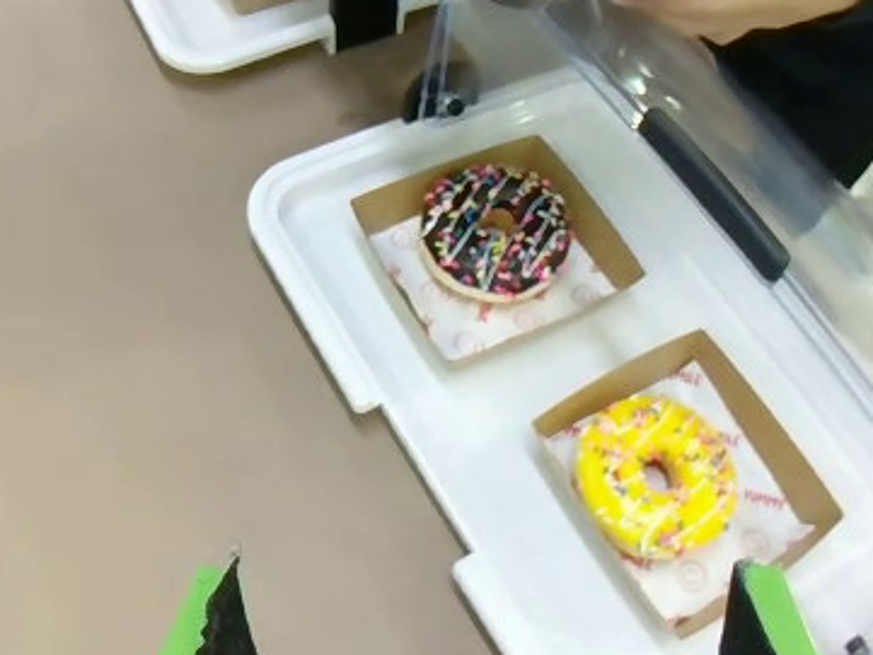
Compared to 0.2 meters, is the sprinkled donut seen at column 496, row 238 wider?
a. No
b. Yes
a

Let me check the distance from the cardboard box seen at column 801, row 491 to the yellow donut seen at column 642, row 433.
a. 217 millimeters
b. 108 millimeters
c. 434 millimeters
b

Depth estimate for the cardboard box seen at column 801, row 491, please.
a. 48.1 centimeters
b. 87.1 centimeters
a

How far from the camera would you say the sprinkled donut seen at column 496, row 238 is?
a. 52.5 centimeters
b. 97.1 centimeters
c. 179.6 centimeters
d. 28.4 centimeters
a

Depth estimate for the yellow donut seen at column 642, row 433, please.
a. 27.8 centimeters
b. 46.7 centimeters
b

